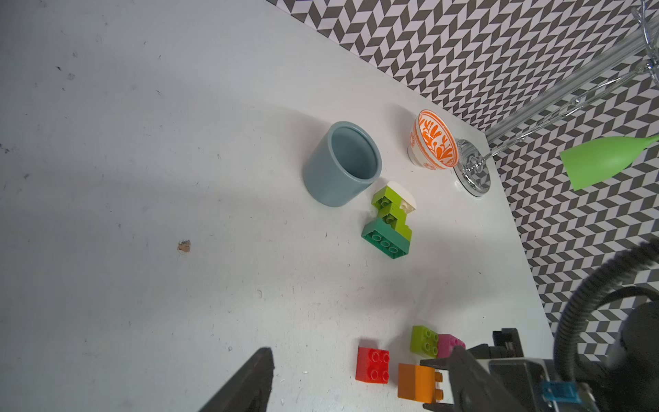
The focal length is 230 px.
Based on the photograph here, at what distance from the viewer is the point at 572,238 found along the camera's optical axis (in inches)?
24.46

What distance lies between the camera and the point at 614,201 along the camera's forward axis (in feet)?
1.840

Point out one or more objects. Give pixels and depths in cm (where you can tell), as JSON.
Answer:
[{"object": "pink brick", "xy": [450, 344]}, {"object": "lime brick", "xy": [424, 340], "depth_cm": 31.3}]

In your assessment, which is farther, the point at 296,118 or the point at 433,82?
the point at 433,82

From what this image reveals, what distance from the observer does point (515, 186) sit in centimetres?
73.8

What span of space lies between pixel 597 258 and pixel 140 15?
96.5 centimetres

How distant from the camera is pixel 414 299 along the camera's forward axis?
352 mm

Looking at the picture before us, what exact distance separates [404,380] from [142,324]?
257mm

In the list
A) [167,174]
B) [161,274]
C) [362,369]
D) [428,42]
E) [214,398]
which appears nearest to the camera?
[214,398]

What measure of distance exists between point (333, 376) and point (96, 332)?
0.202 m

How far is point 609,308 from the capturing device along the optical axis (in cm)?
56.0

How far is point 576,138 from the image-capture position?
2.048 ft

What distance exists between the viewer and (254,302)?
0.227m

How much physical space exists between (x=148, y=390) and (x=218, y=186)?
0.551 ft

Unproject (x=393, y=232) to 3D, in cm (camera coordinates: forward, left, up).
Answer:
(32.4, -6.2, -1.4)

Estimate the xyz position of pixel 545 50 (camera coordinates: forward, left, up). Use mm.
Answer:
(542, -459, 381)

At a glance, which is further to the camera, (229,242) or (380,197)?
(380,197)

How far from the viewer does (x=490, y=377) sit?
72 millimetres
